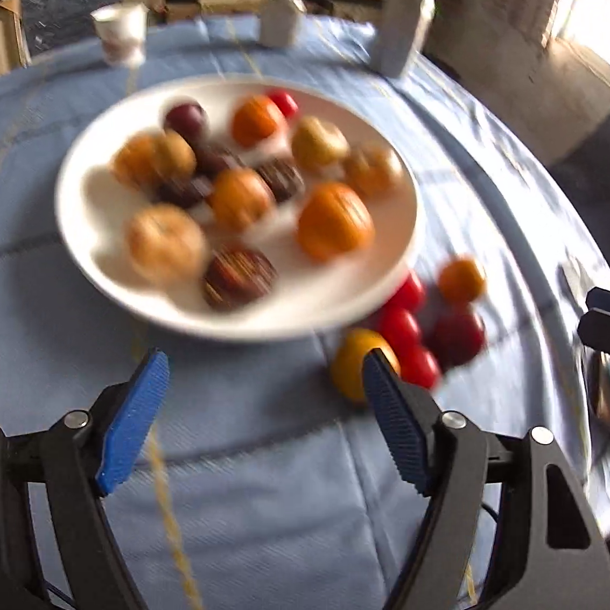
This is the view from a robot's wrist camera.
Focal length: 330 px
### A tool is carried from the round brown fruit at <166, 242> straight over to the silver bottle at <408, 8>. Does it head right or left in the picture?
right

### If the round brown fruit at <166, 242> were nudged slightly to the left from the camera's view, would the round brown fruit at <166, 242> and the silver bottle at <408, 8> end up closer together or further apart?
further apart

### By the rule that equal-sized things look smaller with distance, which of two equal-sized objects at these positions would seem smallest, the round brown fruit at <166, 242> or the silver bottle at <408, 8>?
the silver bottle

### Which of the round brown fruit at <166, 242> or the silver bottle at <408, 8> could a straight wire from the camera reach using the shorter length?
the round brown fruit

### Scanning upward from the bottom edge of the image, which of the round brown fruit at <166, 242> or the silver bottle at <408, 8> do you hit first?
the round brown fruit

